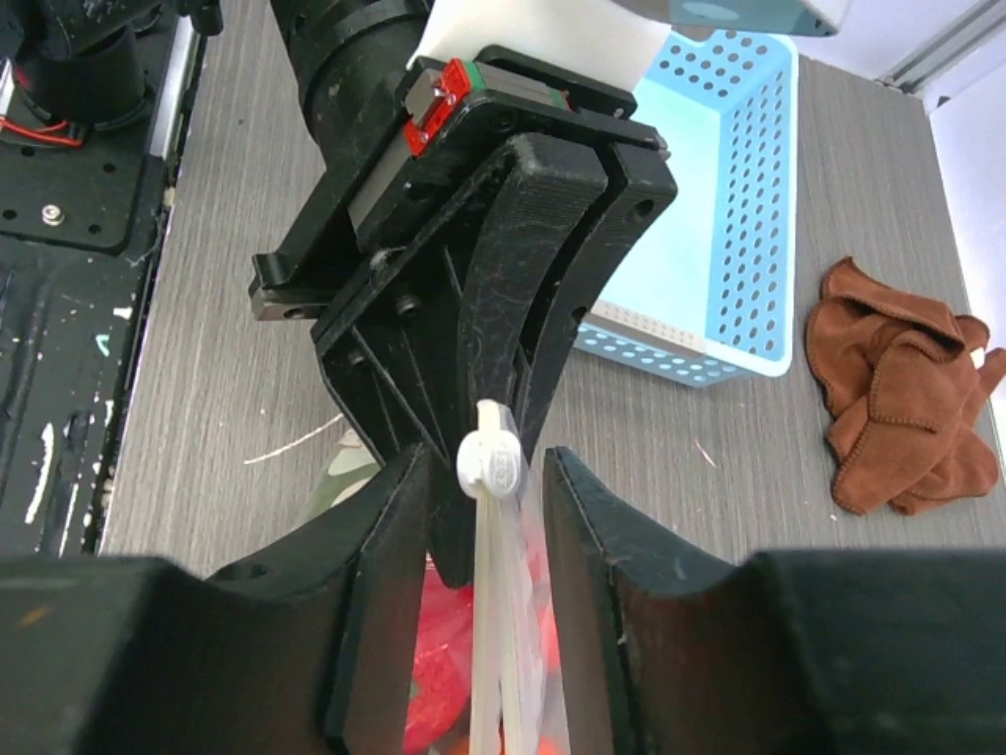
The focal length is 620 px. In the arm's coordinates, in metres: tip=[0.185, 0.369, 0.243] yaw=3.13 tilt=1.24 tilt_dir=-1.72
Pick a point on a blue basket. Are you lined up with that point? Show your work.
Blue basket: at (693, 310)
Where the gripper would land if lowered vertically: (485, 458)
Gap right in the image ≈ 0.250 m
Gap up in the image ≈ 0.181 m
Image right, in the arm's axes = (cos(yaw), sin(yaw)) = (cos(3.13), sin(3.13)) = (-1.000, 0.012)
Image up, in the arm's axes = (-sin(yaw), cos(yaw)) = (-0.012, -1.000)
Move = gap right × image right + gap up × image up = 0.250 × (-1.000, 0.012) + 0.181 × (-0.012, -1.000) = (-0.252, -0.178) m
Target = tip + move = (0.185, 0.369) + (-0.252, -0.178) = (-0.067, 0.191) m
Distance to move = √((-0.252)² + (-0.178)²) = 0.309 m
Lined up (within 0.02 m)? 0.309 ≥ 0.02, so no
